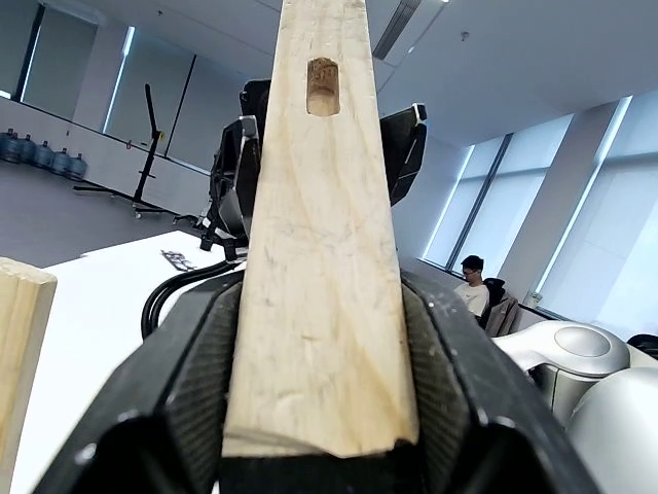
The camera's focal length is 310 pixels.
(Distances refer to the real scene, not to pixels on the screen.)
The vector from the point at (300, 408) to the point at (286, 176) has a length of 65 millimetres.
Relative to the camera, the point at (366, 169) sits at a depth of 98 millimetres.
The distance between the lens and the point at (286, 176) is 96 millimetres.
